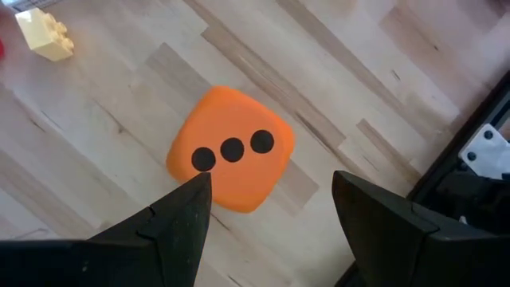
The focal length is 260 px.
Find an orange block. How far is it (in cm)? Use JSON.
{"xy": [233, 143], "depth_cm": 18.5}
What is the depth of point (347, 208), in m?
0.093
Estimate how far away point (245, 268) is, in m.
0.265
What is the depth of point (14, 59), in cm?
24.3
